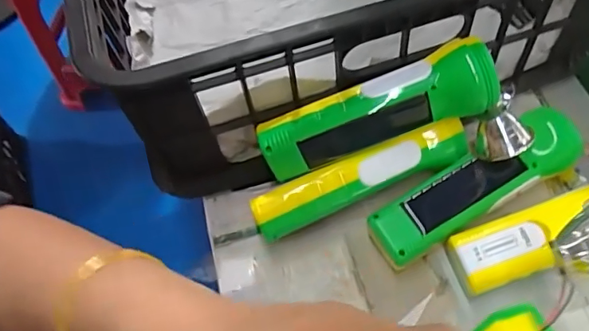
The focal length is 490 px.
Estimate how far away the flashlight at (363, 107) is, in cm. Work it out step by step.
Edges: (258, 148), (495, 68)
Physical span ~ 17.5 cm
Span in pixels = sqrt((495 - 258)**2 + (148 - 68)**2) = 250 px
Distance from the camera = focal length * physical span / span in pixels = 490 * 17.5 / 250 = 34.3 cm
